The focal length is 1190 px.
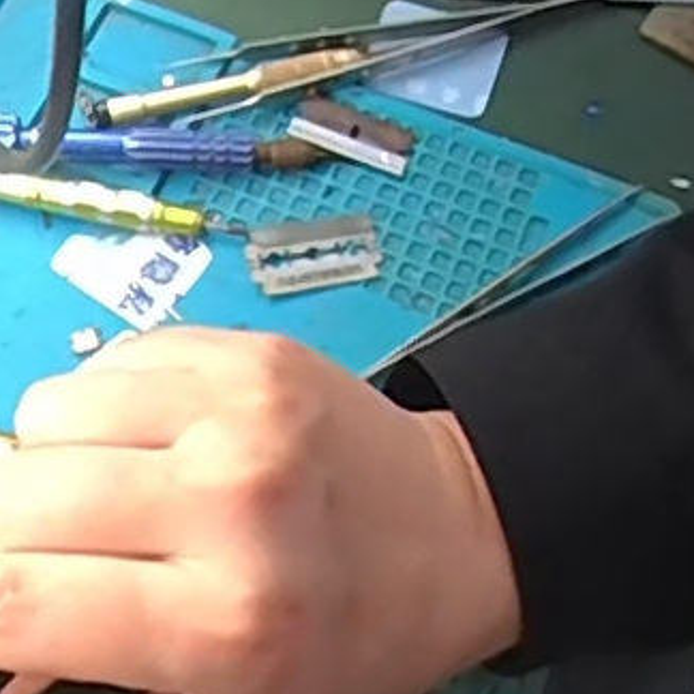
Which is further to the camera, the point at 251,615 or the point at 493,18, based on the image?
the point at 493,18

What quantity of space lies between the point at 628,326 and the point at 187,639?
0.137 metres

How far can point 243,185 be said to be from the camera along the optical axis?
385 mm

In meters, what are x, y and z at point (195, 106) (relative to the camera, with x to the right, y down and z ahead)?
(-0.050, -0.080, 0.389)

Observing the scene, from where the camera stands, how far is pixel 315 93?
1.302 feet

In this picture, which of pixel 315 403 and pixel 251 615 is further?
pixel 315 403

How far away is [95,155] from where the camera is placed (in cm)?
36.8

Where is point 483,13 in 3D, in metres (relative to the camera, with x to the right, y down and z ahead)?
(0.048, -0.118, 0.418)

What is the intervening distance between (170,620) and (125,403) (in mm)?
47

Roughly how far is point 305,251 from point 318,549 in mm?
155

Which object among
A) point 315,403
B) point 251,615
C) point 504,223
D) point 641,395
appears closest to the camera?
point 251,615

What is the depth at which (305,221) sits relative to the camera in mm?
381

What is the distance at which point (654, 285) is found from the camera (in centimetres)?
30.9

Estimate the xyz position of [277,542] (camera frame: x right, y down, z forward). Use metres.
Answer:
(-0.013, 0.037, 0.230)

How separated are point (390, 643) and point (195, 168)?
0.183 m

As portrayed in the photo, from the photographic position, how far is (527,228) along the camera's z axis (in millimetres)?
389

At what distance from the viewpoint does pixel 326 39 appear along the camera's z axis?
1.314ft

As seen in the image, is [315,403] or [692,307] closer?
[315,403]

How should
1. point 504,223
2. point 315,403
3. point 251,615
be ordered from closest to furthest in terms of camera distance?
point 251,615
point 315,403
point 504,223

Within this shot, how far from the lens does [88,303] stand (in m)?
0.365

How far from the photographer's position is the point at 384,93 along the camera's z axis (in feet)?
1.320

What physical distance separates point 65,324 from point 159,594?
0.511ft

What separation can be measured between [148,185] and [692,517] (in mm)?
190
